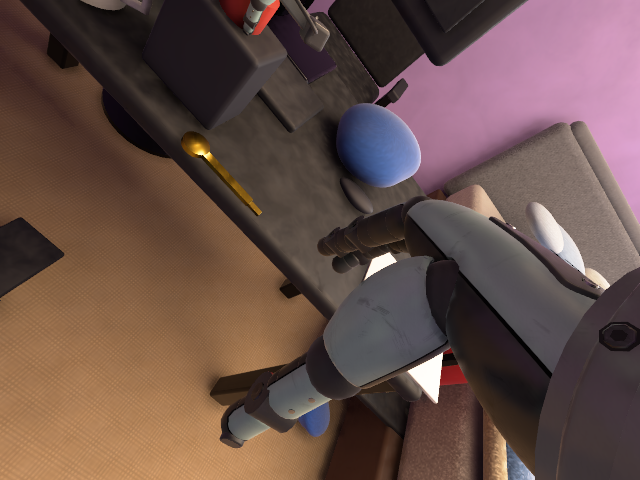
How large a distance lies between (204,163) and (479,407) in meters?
1.158

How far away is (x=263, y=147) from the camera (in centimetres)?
54.8

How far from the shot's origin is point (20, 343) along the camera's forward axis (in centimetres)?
80.5

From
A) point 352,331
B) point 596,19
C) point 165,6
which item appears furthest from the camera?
point 596,19

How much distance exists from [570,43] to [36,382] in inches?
112.23

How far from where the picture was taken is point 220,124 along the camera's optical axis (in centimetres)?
49.9

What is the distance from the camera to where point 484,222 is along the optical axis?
8.5 cm

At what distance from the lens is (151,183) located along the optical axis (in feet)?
3.949

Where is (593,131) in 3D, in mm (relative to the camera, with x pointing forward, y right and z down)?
(2077, 1771, -703)

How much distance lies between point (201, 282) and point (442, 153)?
2.096m

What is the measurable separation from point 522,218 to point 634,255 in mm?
761

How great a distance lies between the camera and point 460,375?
3.011ft

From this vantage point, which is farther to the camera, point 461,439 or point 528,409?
point 461,439

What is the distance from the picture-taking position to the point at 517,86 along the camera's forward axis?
2.086 m

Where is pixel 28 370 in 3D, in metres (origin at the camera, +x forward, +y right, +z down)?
(0.796, -0.724, 0.324)

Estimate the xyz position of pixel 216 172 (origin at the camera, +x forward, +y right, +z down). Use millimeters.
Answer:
(453, -146, -95)

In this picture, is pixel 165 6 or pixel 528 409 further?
pixel 165 6

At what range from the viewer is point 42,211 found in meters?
0.940

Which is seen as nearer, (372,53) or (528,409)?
(528,409)

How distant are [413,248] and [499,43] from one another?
2.505 meters

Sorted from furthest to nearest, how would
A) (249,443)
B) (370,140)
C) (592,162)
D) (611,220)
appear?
(611,220), (592,162), (249,443), (370,140)

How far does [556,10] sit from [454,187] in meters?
1.137

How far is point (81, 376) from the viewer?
33.87 inches
